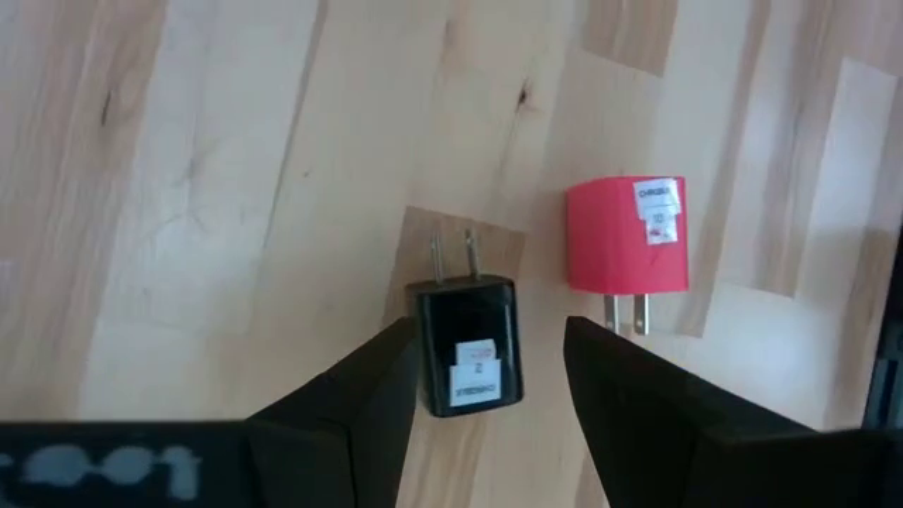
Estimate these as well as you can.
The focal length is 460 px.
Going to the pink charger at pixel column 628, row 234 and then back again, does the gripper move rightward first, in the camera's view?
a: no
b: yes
b
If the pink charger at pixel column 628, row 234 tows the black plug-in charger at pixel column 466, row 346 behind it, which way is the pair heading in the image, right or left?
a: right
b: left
a
